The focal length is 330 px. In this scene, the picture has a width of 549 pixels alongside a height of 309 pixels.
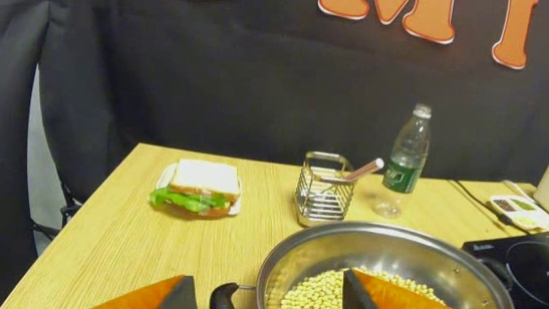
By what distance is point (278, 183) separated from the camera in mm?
595

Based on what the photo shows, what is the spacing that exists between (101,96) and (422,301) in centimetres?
78.5

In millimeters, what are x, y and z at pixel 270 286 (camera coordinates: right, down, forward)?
(-3, 138, 274)

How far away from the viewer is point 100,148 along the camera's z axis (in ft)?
2.436

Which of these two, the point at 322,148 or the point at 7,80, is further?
the point at 322,148

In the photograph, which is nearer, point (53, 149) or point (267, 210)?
point (267, 210)

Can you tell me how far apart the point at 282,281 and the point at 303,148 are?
50.9 cm

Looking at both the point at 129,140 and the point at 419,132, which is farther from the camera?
the point at 129,140

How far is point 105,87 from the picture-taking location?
0.688 m

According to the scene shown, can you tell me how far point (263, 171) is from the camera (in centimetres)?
62.8

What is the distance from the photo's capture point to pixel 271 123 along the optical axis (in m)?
0.747

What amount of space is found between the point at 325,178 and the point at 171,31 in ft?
1.591

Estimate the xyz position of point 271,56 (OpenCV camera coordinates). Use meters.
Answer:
(-0.006, -0.241, 0.669)

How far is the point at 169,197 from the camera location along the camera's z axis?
0.410m

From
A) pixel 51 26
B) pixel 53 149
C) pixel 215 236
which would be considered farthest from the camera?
pixel 53 149

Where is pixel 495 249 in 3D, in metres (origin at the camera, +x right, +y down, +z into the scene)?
(0.315, 0.165, 0.365)

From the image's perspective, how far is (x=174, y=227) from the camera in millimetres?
400

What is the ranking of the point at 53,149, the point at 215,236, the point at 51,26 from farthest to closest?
the point at 53,149 > the point at 51,26 > the point at 215,236

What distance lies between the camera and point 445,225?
20.27 inches

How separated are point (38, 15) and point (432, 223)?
3.014 ft

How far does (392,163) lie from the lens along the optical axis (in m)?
0.537

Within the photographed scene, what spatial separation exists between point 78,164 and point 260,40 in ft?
1.865

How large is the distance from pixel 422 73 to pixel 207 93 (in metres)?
0.514
